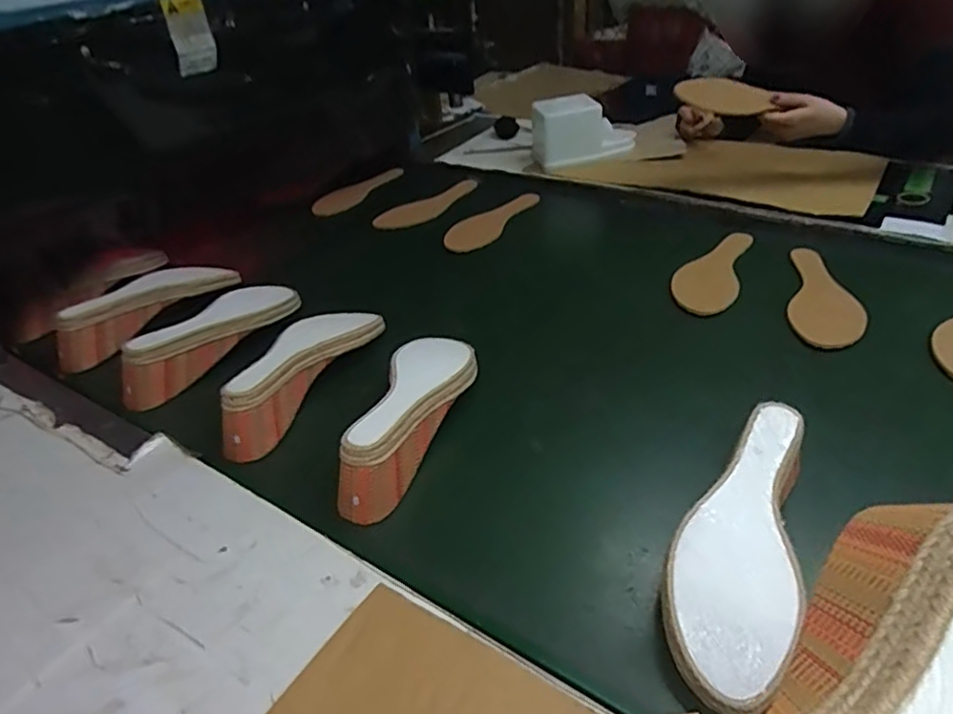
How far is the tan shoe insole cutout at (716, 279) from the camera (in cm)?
81.7
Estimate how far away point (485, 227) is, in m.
1.008
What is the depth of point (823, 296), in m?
0.744
